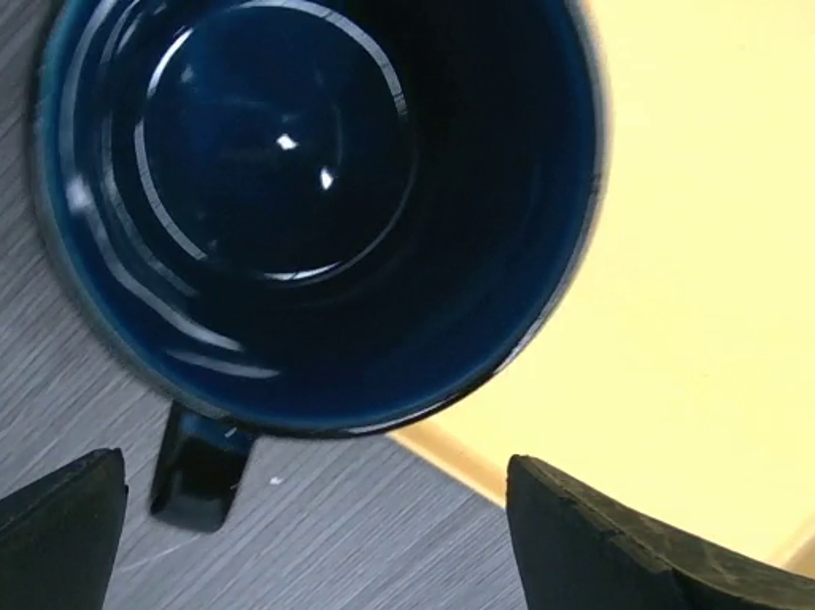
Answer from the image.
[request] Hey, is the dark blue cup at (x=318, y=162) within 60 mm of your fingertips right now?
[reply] no
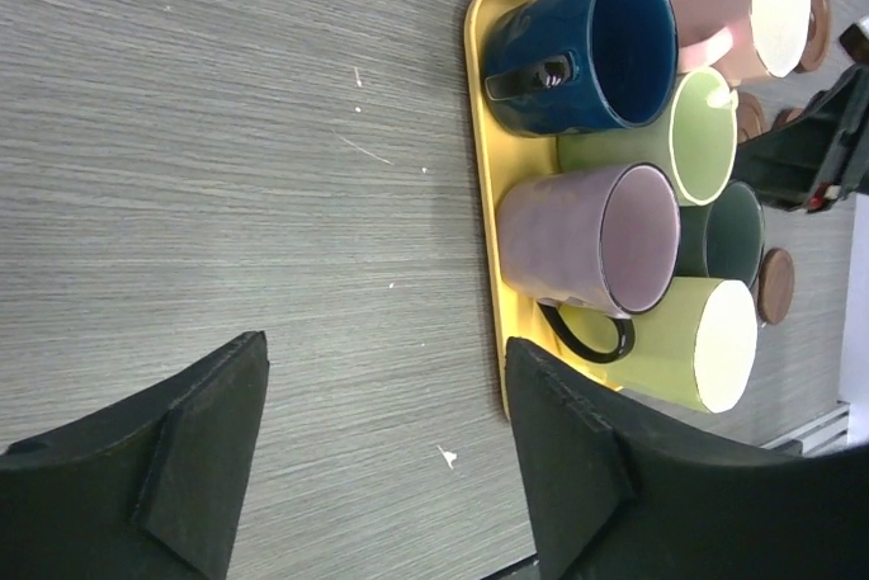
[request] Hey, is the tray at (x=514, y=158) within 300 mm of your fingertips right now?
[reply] yes
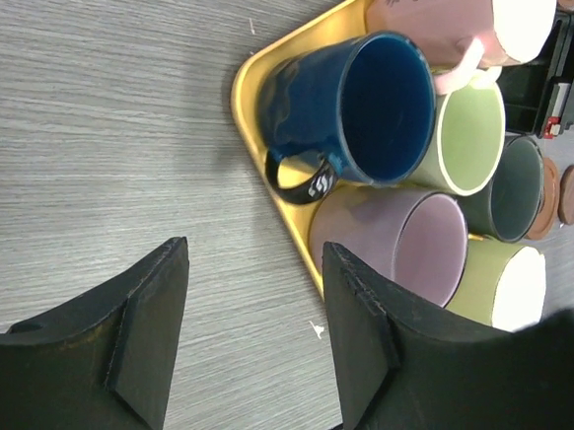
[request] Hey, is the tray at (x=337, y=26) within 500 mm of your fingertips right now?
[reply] yes
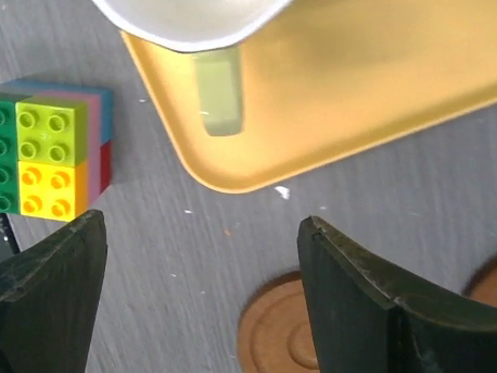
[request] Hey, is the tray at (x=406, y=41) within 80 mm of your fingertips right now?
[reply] no
